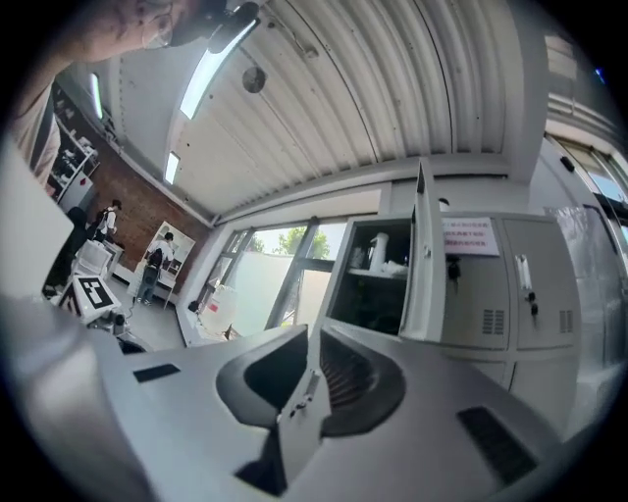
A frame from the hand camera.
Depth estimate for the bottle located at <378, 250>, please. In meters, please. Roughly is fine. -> Somewhere near 0.59 meters.
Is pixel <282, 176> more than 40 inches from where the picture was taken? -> yes
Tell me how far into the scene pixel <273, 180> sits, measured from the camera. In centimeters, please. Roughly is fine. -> Close to 210 centimeters.
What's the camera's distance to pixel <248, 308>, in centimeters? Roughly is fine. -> 191 centimeters, roughly.
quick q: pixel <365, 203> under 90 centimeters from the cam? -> no
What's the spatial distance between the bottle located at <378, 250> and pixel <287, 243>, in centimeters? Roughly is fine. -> Just about 174 centimeters.
